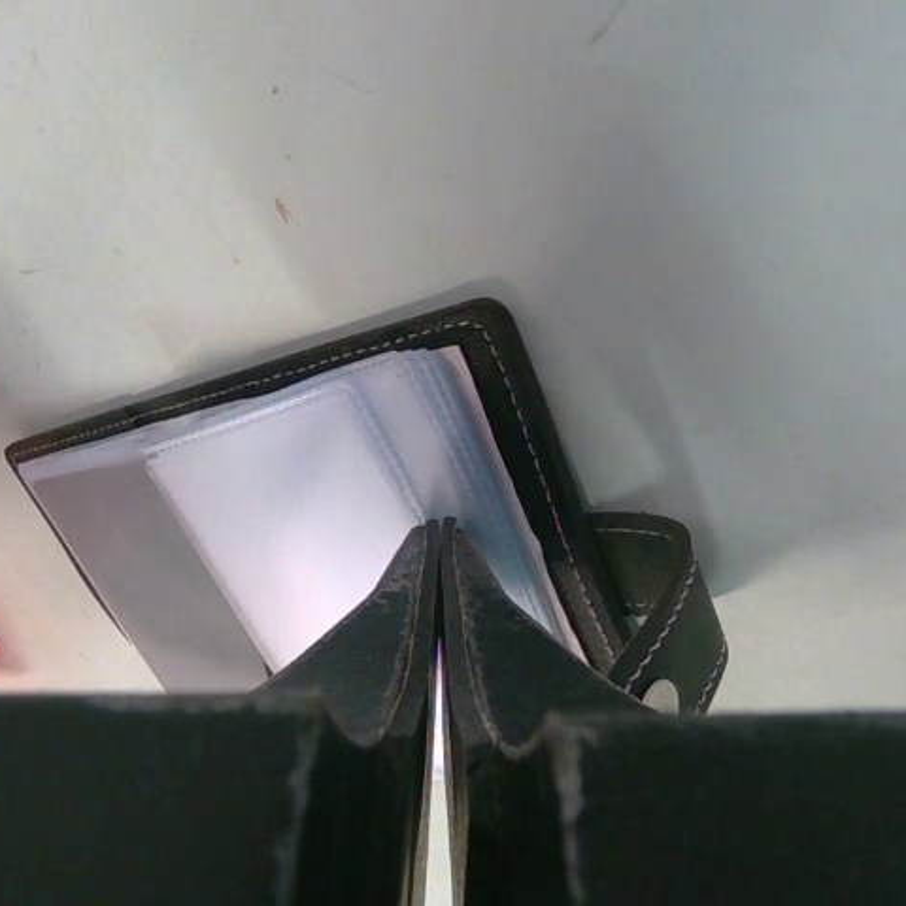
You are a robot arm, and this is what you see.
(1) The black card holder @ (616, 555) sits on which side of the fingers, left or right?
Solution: Right
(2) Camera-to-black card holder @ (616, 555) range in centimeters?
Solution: Roughly 13.9 cm
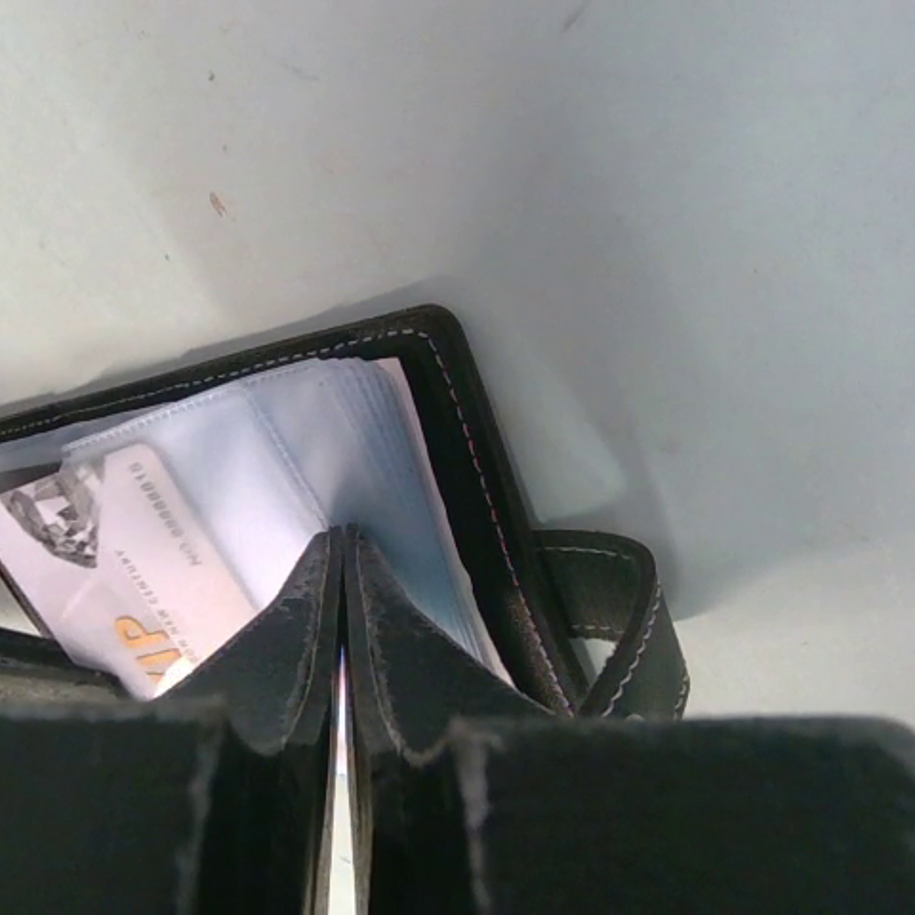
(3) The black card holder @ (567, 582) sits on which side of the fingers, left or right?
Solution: Right
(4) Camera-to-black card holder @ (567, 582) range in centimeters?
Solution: Roughly 13.4 cm
